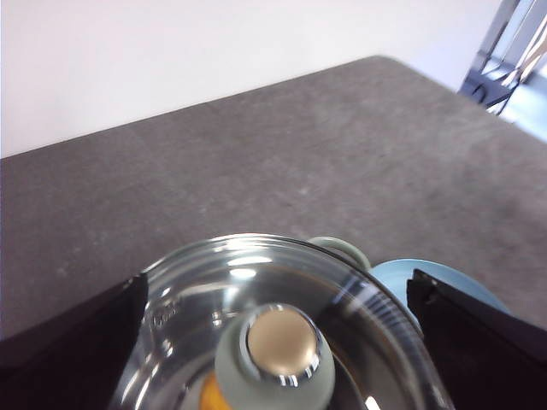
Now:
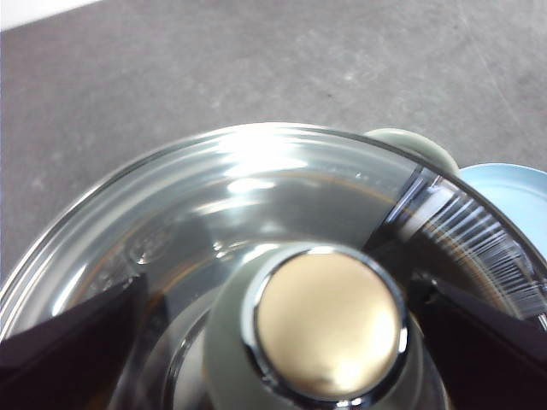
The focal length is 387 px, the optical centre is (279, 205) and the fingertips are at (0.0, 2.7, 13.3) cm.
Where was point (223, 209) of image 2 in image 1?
[218, 288]
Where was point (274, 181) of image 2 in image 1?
[253, 271]
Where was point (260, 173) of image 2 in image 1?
[243, 265]
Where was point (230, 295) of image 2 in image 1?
[231, 333]
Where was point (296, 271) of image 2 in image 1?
[267, 317]
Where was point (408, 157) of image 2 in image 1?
[333, 257]
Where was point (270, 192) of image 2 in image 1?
[250, 278]
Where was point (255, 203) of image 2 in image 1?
[240, 285]
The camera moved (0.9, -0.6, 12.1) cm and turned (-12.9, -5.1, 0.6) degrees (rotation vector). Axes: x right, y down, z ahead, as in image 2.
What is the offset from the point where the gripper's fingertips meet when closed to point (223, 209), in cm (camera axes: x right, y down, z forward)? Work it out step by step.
Same point in image 1: (218, 288)
Lens distortion: small
Without the rotation = (218, 288) rotated by (12.9, 5.1, -0.6) degrees = (254, 200)
Shift in x = 254 − 223 = 31 px
Pixels from centre = 254 − 279 = -25 px
Depth = (focal length × move right − pixels from centre × move ahead) / shift = (387 × 0.9 − (-25) × 12.1) / 31 = (348.3 − (-302.5)) / 31 = 650.8 / 31 = 21.0 cm
Right of the camera = (x − centre x) × depth / focal length = (223 − 279) × 21.0 / 387 = -3.0 cm
Down from the camera = (y − centre y) × depth / focal length = (209 − 205) × 21.0 / 387 = 0.2 cm
Offset = (right, down, depth) − fingertips = (-3.0, 0.2, 21.0) − (0.0, 2.7, 13.3) = (-3.0, -2.5, 7.7) cm
Would the fingertips close on that exact spot? no
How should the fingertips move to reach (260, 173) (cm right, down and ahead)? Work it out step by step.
Same point in image 1: (243, 265)
Lens distortion: small, but the point shifts too little to triangulate reliably
Depth by eye ≈ 20.1 cm
Right of the camera = (x − centre x) × depth / focal length = (260 − 279) × 20.1 / 387 = -1.0 cm
Down from the camera = (y − centre y) × depth / focal length = (173 − 205) × 20.1 / 387 = -1.7 cm
Offset = (right, down, depth) − fingertips = (-1.0, -1.7, 20.1) − (0.0, 2.7, 13.3) = (-1.0, -4.4, 6.8) cm
Would the fingertips close on that exact spot? no
